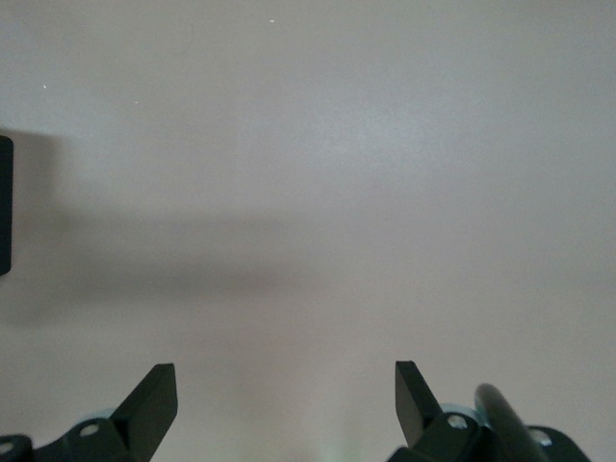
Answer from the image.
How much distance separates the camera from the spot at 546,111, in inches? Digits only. 22.6
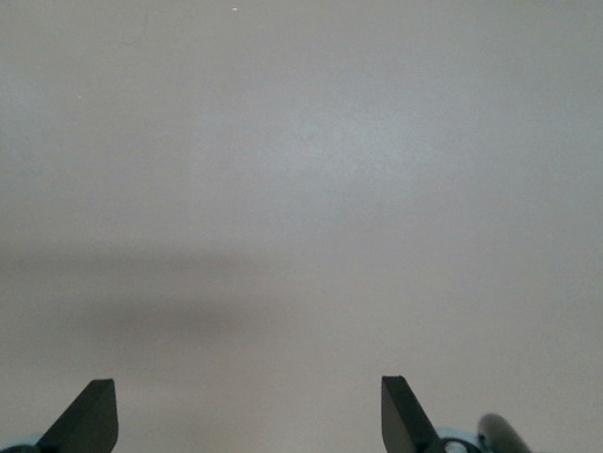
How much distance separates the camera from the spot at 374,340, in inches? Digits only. 25.3
